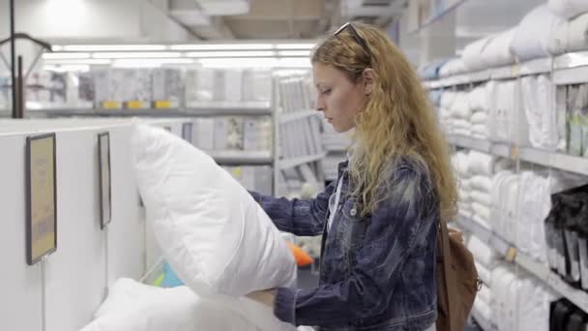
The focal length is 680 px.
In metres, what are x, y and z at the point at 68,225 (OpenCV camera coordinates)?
(-0.49, 0.13, 1.47)

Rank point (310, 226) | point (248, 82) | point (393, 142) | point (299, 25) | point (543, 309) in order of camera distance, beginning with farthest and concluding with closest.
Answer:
point (299, 25) → point (248, 82) → point (543, 309) → point (310, 226) → point (393, 142)

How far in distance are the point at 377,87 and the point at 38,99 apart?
5155mm

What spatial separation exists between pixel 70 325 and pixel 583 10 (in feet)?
6.52

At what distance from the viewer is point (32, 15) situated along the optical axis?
9.14 meters

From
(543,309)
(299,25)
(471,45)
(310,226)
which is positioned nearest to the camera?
(310,226)

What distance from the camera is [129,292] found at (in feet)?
5.89

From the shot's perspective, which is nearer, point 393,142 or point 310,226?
point 393,142

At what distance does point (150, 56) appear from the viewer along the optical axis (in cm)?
800

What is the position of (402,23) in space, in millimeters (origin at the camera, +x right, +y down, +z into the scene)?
(1619, -2108, 10078)

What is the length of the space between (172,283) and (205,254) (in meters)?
0.92

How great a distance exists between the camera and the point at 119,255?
1.99 m

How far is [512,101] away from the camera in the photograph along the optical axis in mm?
3441

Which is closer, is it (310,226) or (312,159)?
(310,226)

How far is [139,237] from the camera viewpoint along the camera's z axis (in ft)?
7.64

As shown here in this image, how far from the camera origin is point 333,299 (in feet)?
4.65

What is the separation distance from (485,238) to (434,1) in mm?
2860

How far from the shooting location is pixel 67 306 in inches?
58.0

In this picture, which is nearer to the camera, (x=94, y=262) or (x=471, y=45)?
(x=94, y=262)

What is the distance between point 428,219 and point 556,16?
1788 millimetres

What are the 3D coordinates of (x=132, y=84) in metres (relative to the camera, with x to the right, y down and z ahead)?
(-1.39, -0.70, 5.84)

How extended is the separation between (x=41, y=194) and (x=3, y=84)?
4.73 m

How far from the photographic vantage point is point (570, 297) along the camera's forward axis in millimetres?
2570
